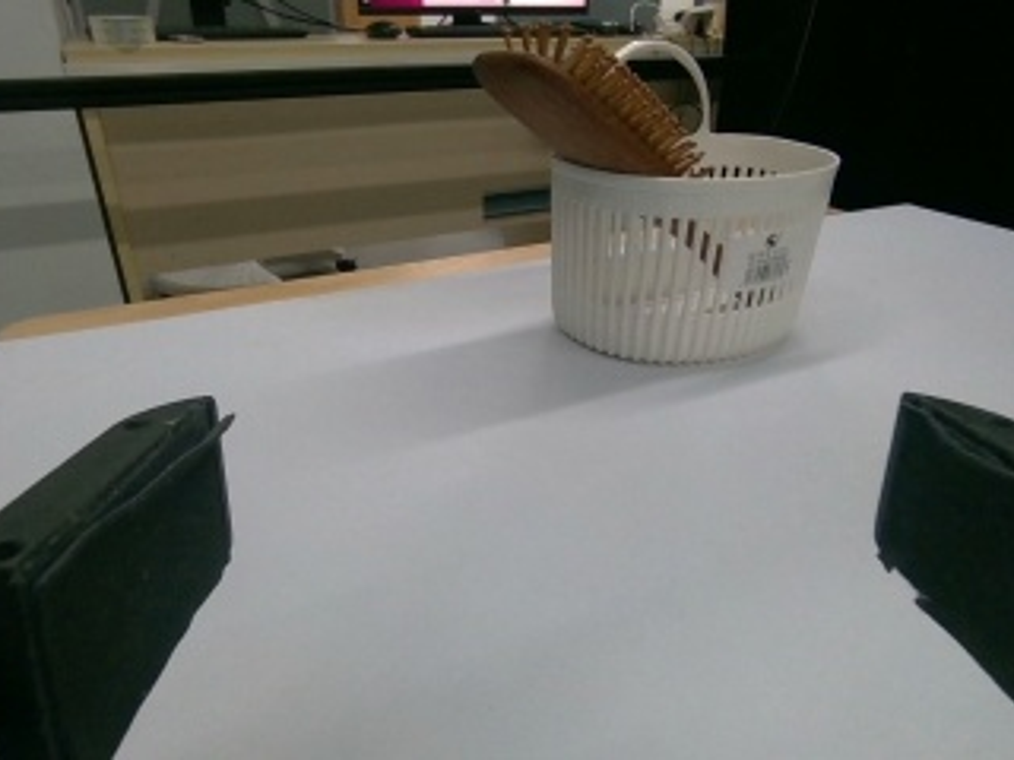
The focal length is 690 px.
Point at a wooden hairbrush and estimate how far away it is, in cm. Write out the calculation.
Position in the image: (575, 93)
Edge pixels: (555, 149), (629, 66)
Size in pixels = √((629 - 555)² + (149 - 66)²) = 111 px
True size ≈ 5.0 cm
Distance from the camera = focal length × true size / size in pixels = 690 × 5.0 / 111 = 31.1 cm
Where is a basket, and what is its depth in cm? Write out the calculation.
Position in the image: (682, 251)
Edge pixels: (553, 175), (813, 247)
Size in pixels = √((813 - 553)² + (247 - 175)²) = 270 px
True size ≈ 14.2 cm
Distance from the camera = focal length × true size / size in pixels = 690 × 14.2 / 270 = 36.3 cm
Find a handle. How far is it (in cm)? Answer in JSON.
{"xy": [644, 45], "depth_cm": 38.7}
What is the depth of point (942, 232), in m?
0.61
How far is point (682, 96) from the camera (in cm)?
167.7
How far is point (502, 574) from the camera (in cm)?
23.1
